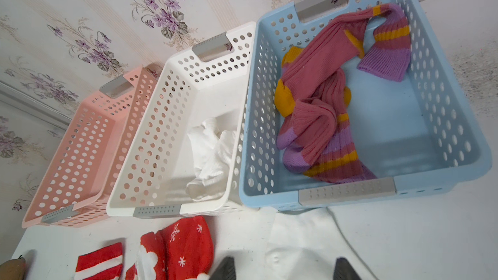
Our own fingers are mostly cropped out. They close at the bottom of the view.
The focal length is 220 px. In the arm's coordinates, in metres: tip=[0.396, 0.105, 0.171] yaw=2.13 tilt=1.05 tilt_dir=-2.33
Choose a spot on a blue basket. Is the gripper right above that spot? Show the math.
Blue basket: pixel (470, 142)
Where the gripper would land: (344, 278)
Error right in the image ~ 0.120 m
Error up in the image ~ 0.084 m
Image right, in the arm's axes = (cos(yaw), sin(yaw)) = (cos(2.13), sin(2.13)) = (-0.531, 0.848)
Image up, in the arm's axes = (-sin(yaw), cos(yaw)) = (-0.848, -0.531)
Move = error right * image right + error up * image up = 0.120 * (-0.531, 0.848) + 0.084 * (-0.848, -0.531) = (-0.135, 0.057) m
New position = tip + move = (0.396, 0.105) + (-0.135, 0.057) = (0.261, 0.162) m
Distance to move = sqrt((-0.135)**2 + 0.057**2) = 0.147 m
Lined up (within 0.02 m)? 0.147 >= 0.02, so no
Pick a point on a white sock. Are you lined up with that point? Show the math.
White sock: pixel (210, 156)
Where the gripper would land: (344, 278)
Error right in the image ~ -0.183 m
Error up in the image ~ 0.157 m
Image right, in the arm's axes = (cos(yaw), sin(yaw)) = (cos(2.13), sin(2.13)) = (-0.531, 0.848)
Image up, in the arm's axes = (-sin(yaw), cos(yaw)) = (-0.848, -0.531)
Move = error right * image right + error up * image up = -0.183 * (-0.531, 0.848) + 0.157 * (-0.848, -0.531) = (-0.036, -0.239) m
New position = tip + move = (0.396, 0.105) + (-0.036, -0.239) = (0.360, -0.134) m
Distance to move = sqrt((-0.036)**2 + (-0.239)**2) = 0.242 m
Lined up (within 0.02 m)? 0.242 >= 0.02, so no
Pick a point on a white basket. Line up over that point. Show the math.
White basket: pixel (157, 142)
Where the gripper would land: (344, 278)
Error right in the image ~ -0.290 m
Error up in the image ~ 0.193 m
Image right, in the arm's axes = (cos(yaw), sin(yaw)) = (cos(2.13), sin(2.13)) = (-0.531, 0.848)
Image up, in the arm's axes = (-sin(yaw), cos(yaw)) = (-0.848, -0.531)
Move = error right * image right + error up * image up = -0.290 * (-0.531, 0.848) + 0.193 * (-0.848, -0.531) = (-0.010, -0.348) m
New position = tip + move = (0.396, 0.105) + (-0.010, -0.348) = (0.386, -0.243) m
Distance to move = sqrt((-0.010)**2 + (-0.348)**2) = 0.348 m
Lined up before moving (within 0.02 m)? 0.348 >= 0.02, so no
